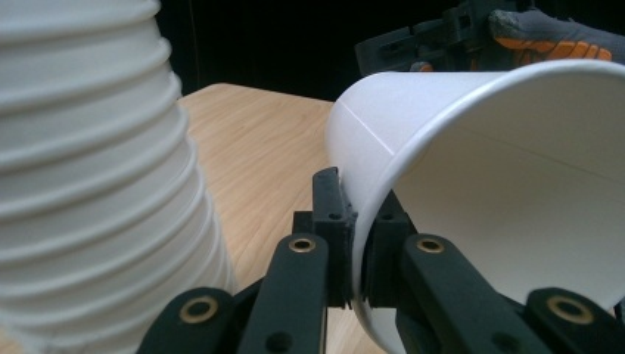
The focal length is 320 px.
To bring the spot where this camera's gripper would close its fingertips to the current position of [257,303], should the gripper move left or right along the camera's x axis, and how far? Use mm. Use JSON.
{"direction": "left", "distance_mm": 19}

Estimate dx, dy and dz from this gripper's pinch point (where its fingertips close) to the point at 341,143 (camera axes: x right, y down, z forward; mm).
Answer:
(3, -22, 26)

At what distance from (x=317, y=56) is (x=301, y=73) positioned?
0.356ft

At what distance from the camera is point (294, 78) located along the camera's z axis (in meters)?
1.346

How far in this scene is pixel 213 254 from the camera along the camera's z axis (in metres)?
0.142

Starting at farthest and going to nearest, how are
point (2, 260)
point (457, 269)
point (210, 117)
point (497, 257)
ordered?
point (210, 117) → point (497, 257) → point (2, 260) → point (457, 269)

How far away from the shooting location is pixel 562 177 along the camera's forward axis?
12.2 cm

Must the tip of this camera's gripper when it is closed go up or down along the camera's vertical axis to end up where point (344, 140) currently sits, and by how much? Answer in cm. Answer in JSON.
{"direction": "up", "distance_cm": 2.3}

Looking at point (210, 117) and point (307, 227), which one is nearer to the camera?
point (307, 227)

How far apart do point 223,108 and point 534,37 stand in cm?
43.7

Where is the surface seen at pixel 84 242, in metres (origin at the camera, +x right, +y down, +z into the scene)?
(-0.067, 0.019, 0.093)

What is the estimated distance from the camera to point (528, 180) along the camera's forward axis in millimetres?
138

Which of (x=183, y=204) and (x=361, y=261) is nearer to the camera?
(x=361, y=261)

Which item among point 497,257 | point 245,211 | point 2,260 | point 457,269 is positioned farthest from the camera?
point 245,211

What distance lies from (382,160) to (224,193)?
28.3cm

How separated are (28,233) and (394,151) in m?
0.100

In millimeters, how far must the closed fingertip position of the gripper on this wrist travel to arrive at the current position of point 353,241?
34

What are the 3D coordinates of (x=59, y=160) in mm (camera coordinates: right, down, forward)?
(-67, -5, 84)

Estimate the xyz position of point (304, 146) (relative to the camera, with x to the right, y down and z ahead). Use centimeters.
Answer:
(-1.1, -4.0, 41.6)

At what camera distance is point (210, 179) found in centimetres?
36.2

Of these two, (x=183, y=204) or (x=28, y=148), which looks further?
(x=183, y=204)

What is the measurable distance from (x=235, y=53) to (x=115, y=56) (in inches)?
56.87

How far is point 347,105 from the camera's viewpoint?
6.76 inches

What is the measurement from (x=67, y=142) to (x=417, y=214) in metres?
0.150

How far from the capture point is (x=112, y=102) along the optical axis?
0.301 feet

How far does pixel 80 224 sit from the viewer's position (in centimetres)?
9.2

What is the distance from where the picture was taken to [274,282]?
0.200 feet
